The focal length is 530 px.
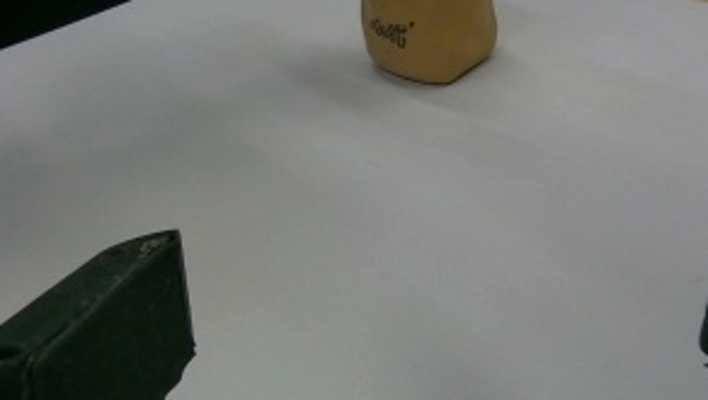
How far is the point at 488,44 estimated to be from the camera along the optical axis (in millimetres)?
314

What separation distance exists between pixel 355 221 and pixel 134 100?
0.230m

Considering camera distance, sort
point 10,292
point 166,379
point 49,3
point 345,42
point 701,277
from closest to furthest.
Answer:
point 166,379
point 701,277
point 10,292
point 345,42
point 49,3

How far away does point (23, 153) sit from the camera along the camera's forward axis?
1.173ft

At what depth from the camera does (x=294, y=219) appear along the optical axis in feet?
0.815

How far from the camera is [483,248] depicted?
0.683 ft

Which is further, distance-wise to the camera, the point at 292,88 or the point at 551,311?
the point at 292,88

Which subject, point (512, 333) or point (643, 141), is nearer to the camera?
point (512, 333)

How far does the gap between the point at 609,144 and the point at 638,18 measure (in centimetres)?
14.6

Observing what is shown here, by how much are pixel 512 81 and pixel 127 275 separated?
27.2 cm

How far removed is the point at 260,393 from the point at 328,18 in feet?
1.090

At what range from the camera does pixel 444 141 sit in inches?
10.63

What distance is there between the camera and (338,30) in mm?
413

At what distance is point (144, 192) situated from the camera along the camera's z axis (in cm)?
29.2

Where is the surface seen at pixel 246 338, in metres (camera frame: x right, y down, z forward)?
(-0.040, 0.052, 0.200)

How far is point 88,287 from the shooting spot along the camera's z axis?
7.2 cm

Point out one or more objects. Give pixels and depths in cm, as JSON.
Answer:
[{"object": "pouch", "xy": [430, 6], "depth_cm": 28.5}]

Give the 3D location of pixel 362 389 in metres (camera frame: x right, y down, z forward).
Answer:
(0.003, 0.063, 0.173)
